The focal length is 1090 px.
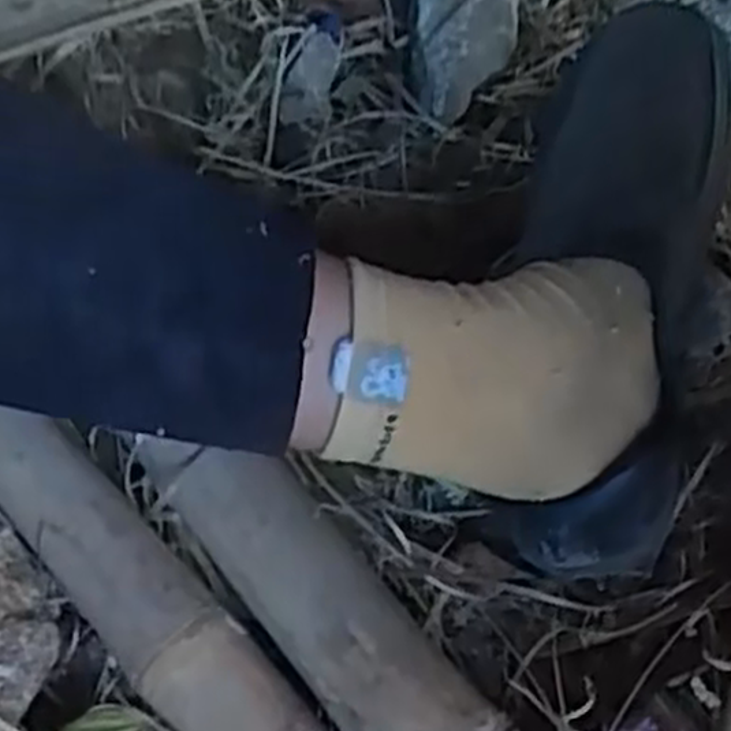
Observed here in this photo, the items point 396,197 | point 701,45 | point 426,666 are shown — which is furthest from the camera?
point 396,197

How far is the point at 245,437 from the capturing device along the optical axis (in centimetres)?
44.4

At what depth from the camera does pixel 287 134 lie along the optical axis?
23.98 inches

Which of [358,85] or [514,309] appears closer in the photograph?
[514,309]

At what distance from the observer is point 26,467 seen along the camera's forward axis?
493 mm

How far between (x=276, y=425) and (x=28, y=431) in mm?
133

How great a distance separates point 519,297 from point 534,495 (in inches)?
3.27

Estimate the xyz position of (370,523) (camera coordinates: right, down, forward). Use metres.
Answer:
(0.003, 0.073, 0.497)

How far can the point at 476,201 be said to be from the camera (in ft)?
1.962

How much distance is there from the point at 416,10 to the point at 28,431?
0.328 m

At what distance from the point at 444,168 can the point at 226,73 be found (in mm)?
128

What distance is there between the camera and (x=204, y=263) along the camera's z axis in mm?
399

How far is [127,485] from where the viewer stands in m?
0.511

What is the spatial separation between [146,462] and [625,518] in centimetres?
21.9

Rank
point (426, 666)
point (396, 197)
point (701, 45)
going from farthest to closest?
point (396, 197)
point (701, 45)
point (426, 666)

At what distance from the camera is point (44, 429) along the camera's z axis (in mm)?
499

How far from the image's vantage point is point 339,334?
1.392 ft

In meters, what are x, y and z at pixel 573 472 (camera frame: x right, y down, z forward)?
(0.086, 0.044, 0.444)

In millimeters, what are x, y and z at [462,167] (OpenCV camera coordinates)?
(54, -110, 603)

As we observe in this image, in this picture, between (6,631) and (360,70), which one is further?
(360,70)

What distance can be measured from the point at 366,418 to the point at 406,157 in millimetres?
212

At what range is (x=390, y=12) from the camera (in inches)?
25.23
